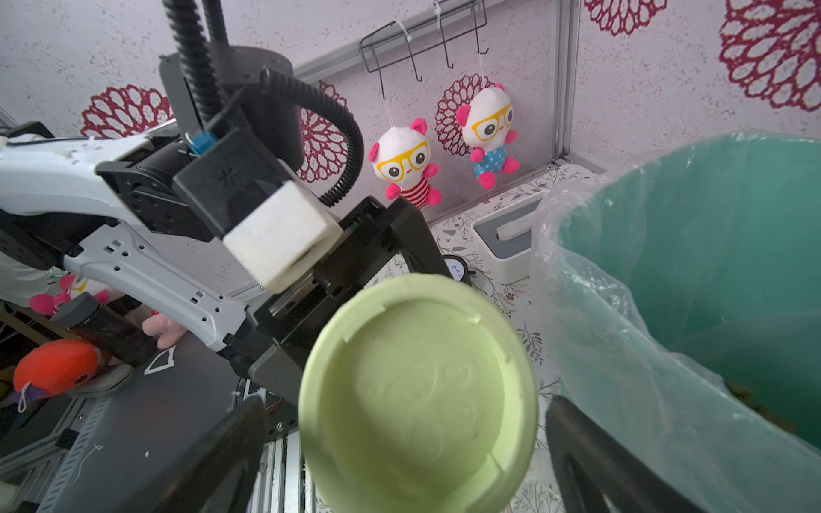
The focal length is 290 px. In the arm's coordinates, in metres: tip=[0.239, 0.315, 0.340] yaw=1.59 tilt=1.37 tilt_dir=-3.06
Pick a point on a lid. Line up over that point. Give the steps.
Lid: pixel (418, 400)
Where the gripper would land: (409, 414)
Gap right in the image ≈ 0.005 m
Gap up in the image ≈ 0.001 m
Image right, in the arm's axes = (cos(yaw), sin(yaw)) = (cos(1.59), sin(1.59)) = (-0.019, 1.000)
Image up, in the arm's axes = (-sin(yaw), cos(yaw)) = (-1.000, -0.019)
Move = gap right * image right + gap up * image up = 0.005 * (-0.019, 1.000) + 0.001 * (-1.000, -0.019) = (-0.001, 0.005) m
Target = tip + move = (0.239, 0.315) + (-0.001, 0.005) = (0.238, 0.320) m
Distance to move = sqrt((-0.001)^2 + 0.005^2) = 0.005 m
Lined up already (within 0.02 m)? 0.005 < 0.02, so yes
